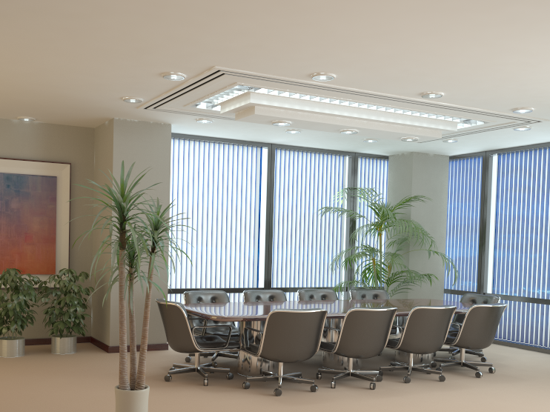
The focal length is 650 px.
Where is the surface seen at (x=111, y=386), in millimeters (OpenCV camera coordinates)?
(-1641, 1810, 6355)

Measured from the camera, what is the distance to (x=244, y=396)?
20.1 feet

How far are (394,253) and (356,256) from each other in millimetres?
669

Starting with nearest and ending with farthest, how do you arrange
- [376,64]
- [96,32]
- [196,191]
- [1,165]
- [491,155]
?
[96,32] < [376,64] < [1,165] < [196,191] < [491,155]

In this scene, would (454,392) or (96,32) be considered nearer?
(96,32)

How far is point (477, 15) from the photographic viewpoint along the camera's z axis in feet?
15.1

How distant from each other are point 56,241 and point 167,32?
478 cm

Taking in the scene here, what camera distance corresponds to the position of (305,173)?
10859 mm

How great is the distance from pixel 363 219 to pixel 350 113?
4.12 m

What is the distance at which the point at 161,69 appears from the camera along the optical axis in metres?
6.05

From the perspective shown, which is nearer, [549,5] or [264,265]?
[549,5]

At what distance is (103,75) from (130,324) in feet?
8.92

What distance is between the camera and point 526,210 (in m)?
10.2

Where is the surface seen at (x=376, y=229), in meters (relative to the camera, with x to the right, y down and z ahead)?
(1.64, 0.39, 10.67)

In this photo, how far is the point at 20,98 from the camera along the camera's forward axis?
24.2ft

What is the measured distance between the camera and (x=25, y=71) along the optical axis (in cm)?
619

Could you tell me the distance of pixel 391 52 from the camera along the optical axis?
18.0 ft

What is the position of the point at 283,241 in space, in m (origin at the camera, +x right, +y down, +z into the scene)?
(0.14, 0.58, 10.54)

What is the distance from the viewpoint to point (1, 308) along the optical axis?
7.84 m

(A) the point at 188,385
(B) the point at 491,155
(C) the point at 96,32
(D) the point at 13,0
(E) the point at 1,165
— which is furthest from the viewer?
(B) the point at 491,155

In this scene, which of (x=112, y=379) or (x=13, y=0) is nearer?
(x=13, y=0)

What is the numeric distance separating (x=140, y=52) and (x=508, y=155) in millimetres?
6960

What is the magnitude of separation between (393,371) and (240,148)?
4263 mm
